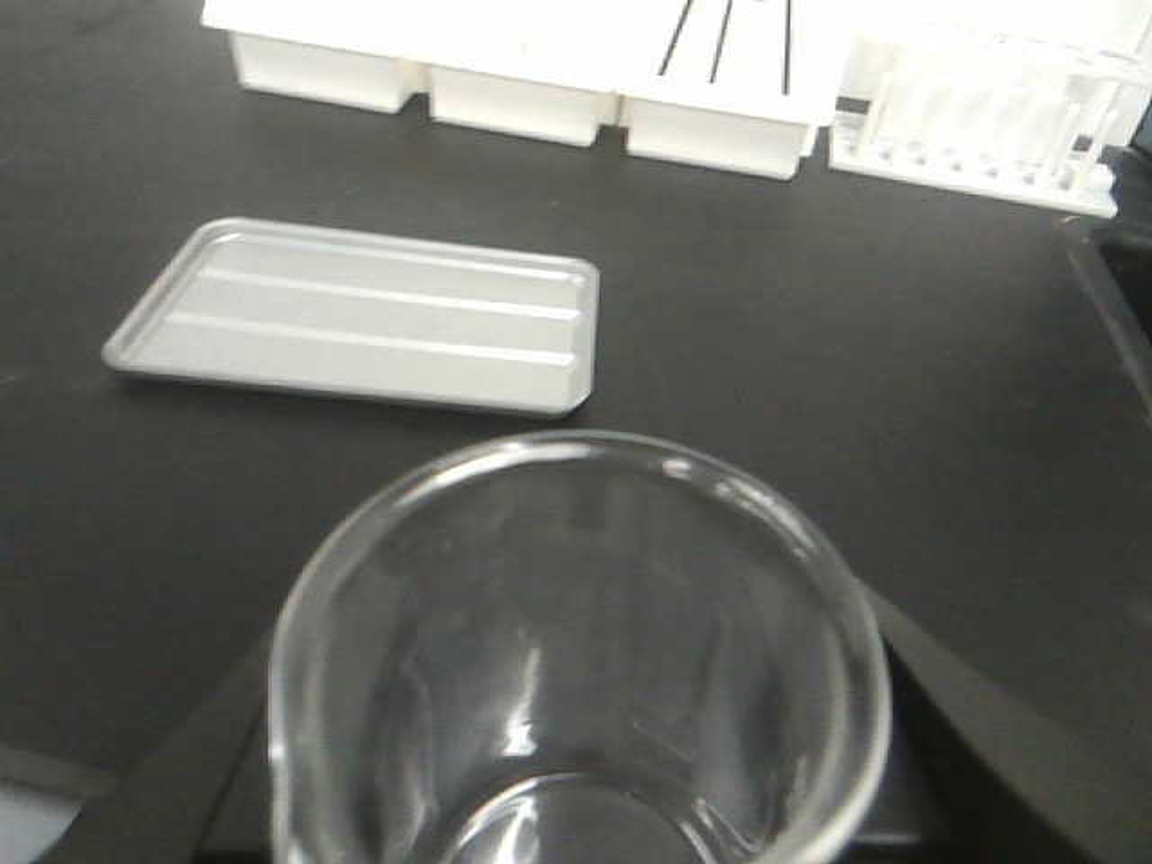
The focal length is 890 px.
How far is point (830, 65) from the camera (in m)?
0.648
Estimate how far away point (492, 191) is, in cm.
62.5
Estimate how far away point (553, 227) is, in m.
0.595
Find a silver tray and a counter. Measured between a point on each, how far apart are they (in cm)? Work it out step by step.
Silver tray: at (362, 315), depth ≈ 48.6 cm
Counter: at (810, 398), depth ≈ 47.5 cm
Offset in the image plane ≈ 24.5 cm
Depth offset = 48.6 - 47.5 = 1.1 cm
Distance = sqrt(offset in the image plane^2 + depth offset^2) = sqrt(24.5^2 + 1.1^2) = 24.5 cm
